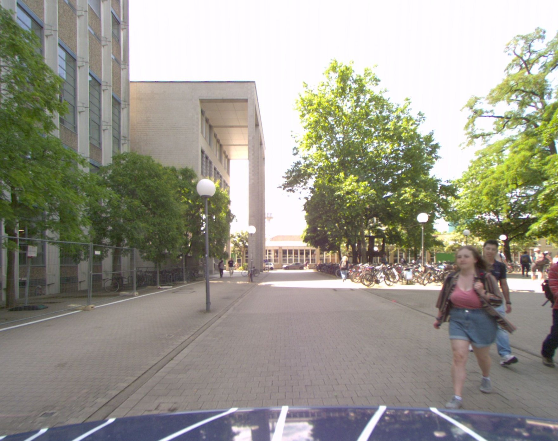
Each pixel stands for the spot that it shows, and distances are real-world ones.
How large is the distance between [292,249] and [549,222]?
58.2 meters

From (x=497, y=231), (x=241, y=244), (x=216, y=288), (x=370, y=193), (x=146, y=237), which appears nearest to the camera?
(x=146, y=237)

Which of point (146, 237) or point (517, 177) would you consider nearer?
point (146, 237)

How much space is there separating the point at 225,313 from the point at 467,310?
7367mm

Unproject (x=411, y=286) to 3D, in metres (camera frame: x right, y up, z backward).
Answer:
(7.03, -3.52, -14.82)

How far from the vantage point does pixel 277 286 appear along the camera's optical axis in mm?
17609

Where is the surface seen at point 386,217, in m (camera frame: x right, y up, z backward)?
(11.78, 0.22, -31.76)

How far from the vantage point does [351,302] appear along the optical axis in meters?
10.5

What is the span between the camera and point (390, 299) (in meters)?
10.7

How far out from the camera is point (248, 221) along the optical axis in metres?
28.2

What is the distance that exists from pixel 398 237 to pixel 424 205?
942 cm

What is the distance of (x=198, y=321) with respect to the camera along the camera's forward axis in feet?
24.8

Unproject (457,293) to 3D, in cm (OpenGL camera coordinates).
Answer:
(193, -78, -299)

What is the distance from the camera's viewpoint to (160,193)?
15.1m

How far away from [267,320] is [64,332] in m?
4.78

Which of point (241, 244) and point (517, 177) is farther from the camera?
point (241, 244)

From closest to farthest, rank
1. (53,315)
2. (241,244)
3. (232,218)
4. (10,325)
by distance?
(10,325), (53,315), (232,218), (241,244)

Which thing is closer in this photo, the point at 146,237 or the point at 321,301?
the point at 321,301

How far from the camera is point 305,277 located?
25182mm

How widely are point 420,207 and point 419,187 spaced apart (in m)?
2.25

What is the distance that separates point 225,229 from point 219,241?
3.94 m

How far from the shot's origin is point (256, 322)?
24.6ft

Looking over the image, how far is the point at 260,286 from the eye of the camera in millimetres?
18248
